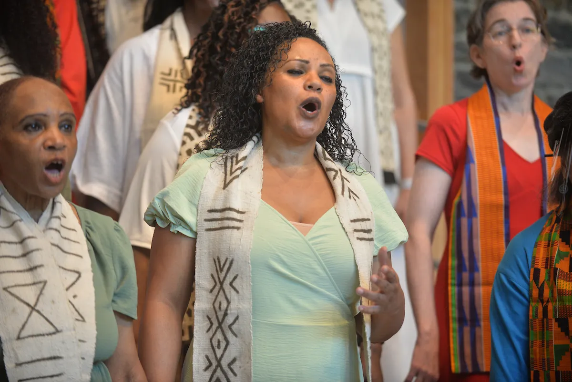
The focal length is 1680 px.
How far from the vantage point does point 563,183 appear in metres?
4.51

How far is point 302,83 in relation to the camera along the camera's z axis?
4129mm

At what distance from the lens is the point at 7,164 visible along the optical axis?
427 cm

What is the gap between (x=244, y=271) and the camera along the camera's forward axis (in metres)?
3.88

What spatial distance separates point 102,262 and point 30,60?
1.45 metres

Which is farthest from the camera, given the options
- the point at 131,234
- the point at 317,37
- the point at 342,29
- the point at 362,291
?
the point at 342,29

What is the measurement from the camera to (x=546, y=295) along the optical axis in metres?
4.30

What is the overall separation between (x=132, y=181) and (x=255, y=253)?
5.04ft

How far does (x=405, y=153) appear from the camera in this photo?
733 cm

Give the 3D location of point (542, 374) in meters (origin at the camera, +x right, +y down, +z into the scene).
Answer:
(0.65, 0.47, 4.27)

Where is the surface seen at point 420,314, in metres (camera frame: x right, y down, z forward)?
(0.43, 0.40, 5.43)

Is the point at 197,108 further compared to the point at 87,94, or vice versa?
the point at 87,94

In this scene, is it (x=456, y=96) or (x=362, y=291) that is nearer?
(x=362, y=291)

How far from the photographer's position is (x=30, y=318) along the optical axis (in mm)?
4047

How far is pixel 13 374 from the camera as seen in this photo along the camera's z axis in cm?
395

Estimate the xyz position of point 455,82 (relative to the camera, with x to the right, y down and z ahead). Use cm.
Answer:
(98, -62, 970)

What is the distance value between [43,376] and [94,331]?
0.63ft

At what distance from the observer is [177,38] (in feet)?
19.6

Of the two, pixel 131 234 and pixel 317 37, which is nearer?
pixel 317 37

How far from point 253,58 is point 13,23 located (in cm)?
163

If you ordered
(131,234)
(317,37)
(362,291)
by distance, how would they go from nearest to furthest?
(362,291), (317,37), (131,234)

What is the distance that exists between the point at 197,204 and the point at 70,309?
43 cm

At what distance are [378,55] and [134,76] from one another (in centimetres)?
140
